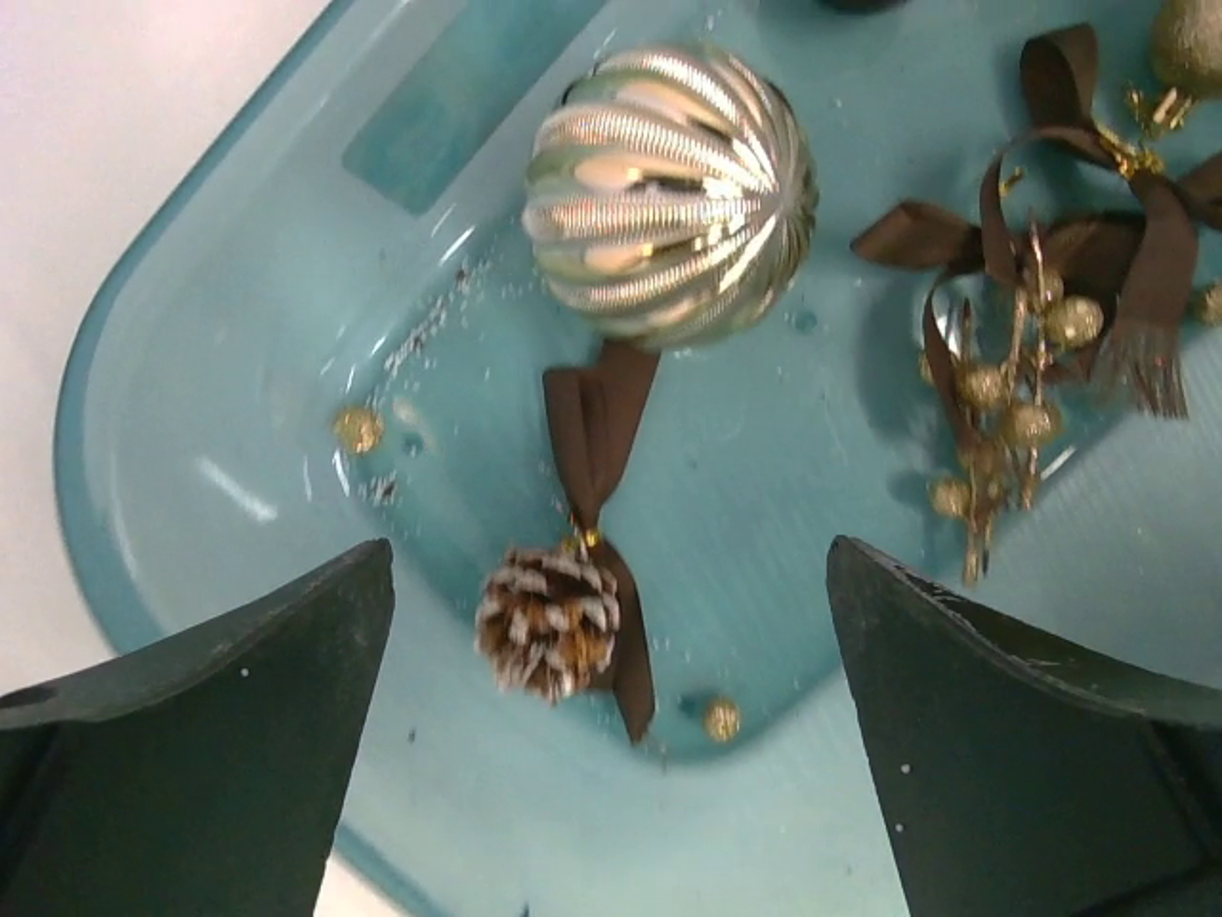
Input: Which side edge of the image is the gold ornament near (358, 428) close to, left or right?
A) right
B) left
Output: B
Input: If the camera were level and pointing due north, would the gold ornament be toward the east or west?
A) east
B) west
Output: B
